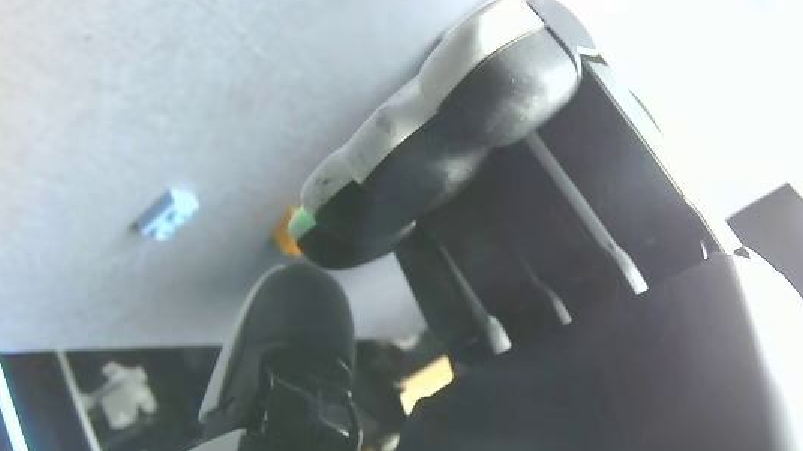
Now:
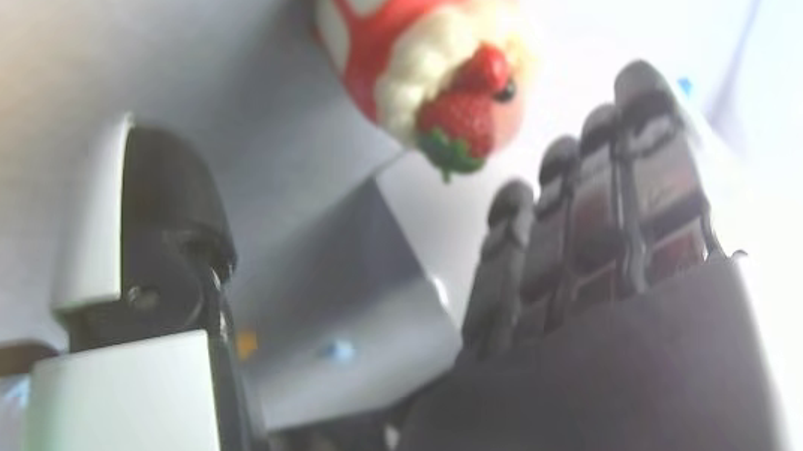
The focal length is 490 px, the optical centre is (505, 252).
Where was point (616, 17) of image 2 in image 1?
out of view
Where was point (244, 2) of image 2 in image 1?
out of view
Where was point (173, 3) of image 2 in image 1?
out of view
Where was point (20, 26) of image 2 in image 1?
out of view
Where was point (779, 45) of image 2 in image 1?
out of view
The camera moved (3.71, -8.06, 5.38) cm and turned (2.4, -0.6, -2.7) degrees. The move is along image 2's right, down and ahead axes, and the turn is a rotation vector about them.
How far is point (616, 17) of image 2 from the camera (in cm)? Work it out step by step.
Same point in image 1: out of view, so can't triangulate
Depth by eye ≈ 25.0 cm
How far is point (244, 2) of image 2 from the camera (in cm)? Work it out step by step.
Same point in image 1: out of view, so can't triangulate
Depth by eye ≈ 14.4 cm
